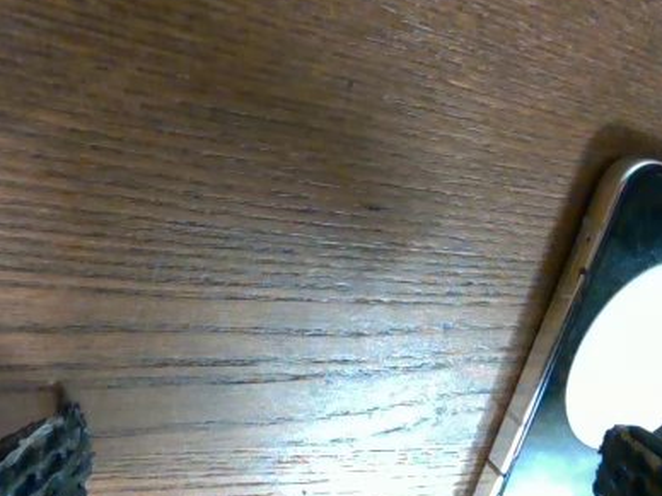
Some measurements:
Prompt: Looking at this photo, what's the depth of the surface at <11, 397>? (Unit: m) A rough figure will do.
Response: approx. 0.09m

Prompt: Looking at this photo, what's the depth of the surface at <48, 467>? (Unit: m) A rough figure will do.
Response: approx. 0.09m

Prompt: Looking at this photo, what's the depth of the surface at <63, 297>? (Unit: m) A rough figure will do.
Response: approx. 0.09m

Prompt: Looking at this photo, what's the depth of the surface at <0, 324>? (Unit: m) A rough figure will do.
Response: approx. 0.09m

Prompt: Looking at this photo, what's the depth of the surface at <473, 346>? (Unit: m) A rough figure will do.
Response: approx. 0.13m

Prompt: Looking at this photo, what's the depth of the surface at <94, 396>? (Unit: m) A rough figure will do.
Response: approx. 0.10m

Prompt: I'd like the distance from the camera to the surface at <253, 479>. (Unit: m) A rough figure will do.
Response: approx. 0.12m

